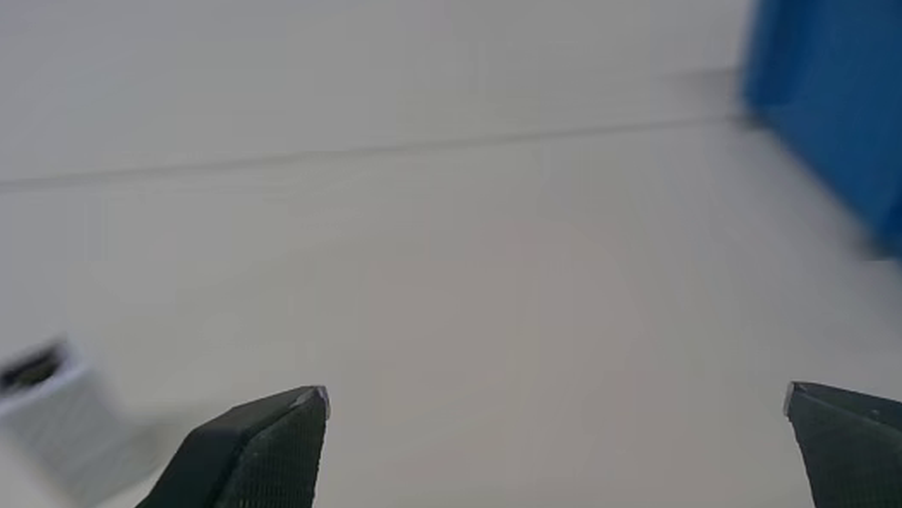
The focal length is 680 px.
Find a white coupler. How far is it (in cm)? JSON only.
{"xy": [55, 424], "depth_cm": 14.2}
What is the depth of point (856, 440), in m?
0.082
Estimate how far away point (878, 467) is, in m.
0.077
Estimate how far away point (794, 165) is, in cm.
26.1
